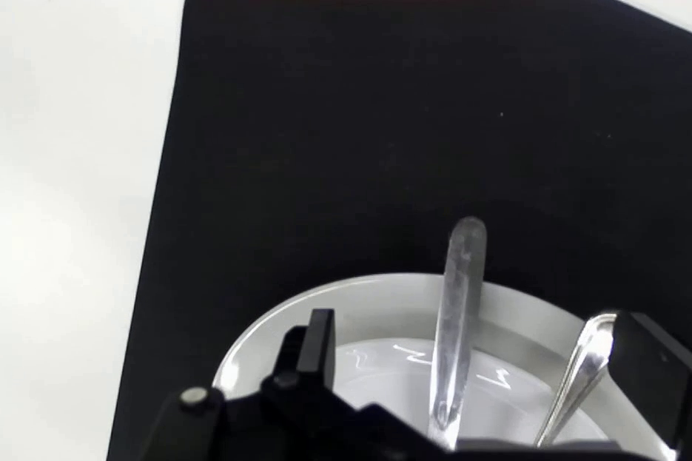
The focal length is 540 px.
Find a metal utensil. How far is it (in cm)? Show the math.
Position in the image: (456, 326)
Opposite edges: (436, 330), (474, 335)
Span in pixels = √((474 - 436)² + (335 - 330)²) = 38 px
Actual span ≈ 1.6 cm
Distance from the camera = focal length × actual span / span in pixels = 540 × 1.6 / 38 = 22.7 cm
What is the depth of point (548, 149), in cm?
20.7
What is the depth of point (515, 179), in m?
0.215
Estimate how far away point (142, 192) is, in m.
0.273
